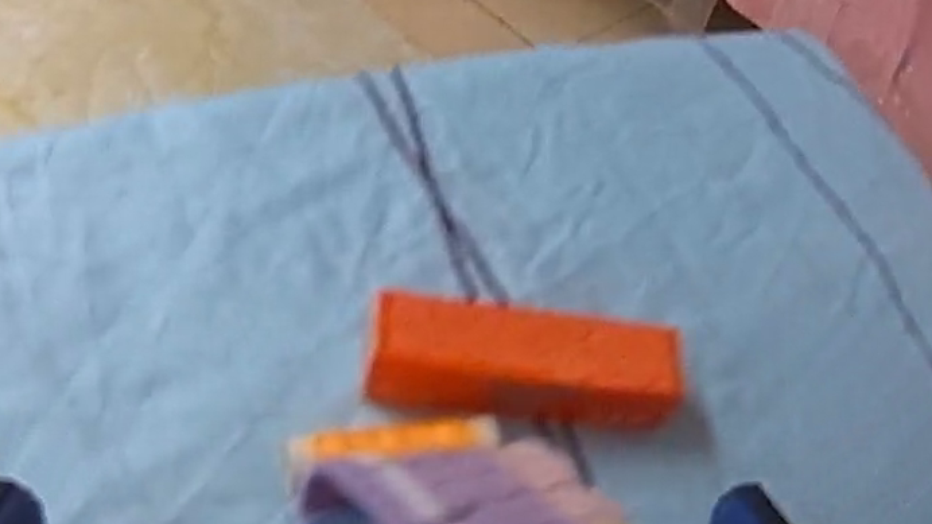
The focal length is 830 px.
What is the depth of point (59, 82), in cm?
132.3
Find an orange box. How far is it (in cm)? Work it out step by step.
Position in the image: (433, 350)
Edges: (520, 415), (534, 310)
Apparent size = sqrt((534 - 520)**2 + (415 - 310)**2) = 106 px
True size ~ 3.0 cm
Depth = focal length * true size / apparent size = 830 * 3.0 / 106 = 23.5 cm
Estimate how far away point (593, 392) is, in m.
0.225
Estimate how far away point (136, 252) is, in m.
0.253
